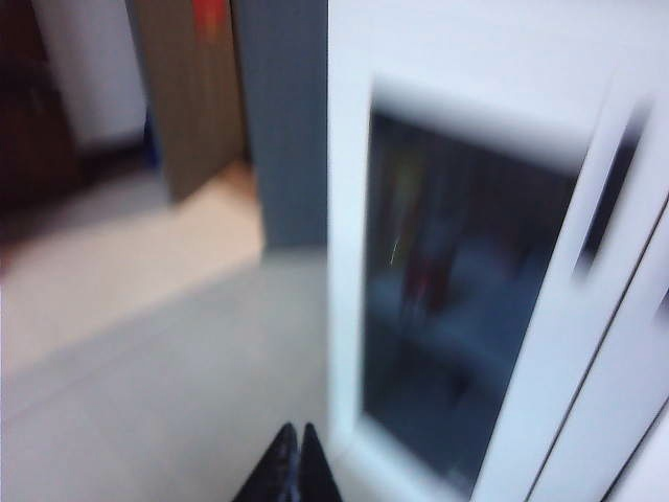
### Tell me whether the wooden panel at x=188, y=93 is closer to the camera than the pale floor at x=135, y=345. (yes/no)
no

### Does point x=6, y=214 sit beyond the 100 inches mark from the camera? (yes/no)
no

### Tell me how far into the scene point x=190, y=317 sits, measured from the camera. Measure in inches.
approx. 57 inches

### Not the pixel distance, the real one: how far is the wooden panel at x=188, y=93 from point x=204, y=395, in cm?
approx. 122 centimetres

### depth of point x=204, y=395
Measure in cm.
approx. 120 centimetres

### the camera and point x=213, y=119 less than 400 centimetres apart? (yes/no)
yes

